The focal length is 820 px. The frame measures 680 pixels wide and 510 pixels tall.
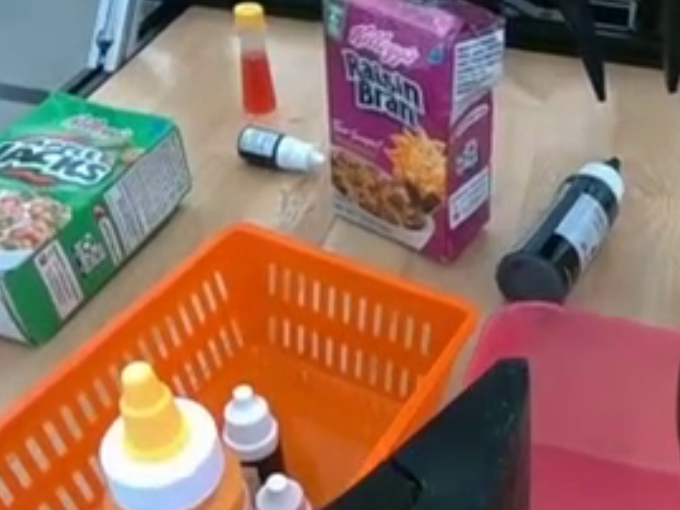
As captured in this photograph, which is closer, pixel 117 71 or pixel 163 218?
pixel 163 218

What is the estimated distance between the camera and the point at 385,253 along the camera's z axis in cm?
41.7

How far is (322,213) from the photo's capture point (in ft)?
1.46

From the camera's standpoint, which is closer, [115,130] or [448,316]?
[448,316]

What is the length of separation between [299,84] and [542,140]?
16.6 centimetres

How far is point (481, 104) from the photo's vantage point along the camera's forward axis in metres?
0.37

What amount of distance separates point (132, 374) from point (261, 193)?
26.6 cm

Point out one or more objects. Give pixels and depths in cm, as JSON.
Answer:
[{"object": "yellow-capped squeeze bottle", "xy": [165, 460], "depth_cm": 21.1}, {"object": "pink-purple Raisin Bran carton", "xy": [405, 109], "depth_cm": 36.6}]

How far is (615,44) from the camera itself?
56.4 cm

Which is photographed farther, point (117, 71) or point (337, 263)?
point (117, 71)

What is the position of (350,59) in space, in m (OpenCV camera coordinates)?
(0.006, -0.086, 0.366)

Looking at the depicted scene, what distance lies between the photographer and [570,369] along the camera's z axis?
291 mm

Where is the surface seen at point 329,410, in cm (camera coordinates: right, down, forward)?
(-0.2, 6.3, 34.1)

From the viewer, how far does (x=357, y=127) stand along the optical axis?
389 millimetres

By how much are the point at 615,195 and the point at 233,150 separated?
223mm

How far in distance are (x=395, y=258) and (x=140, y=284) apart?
119mm

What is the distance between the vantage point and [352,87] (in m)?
0.38

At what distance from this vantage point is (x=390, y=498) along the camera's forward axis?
0.07 meters
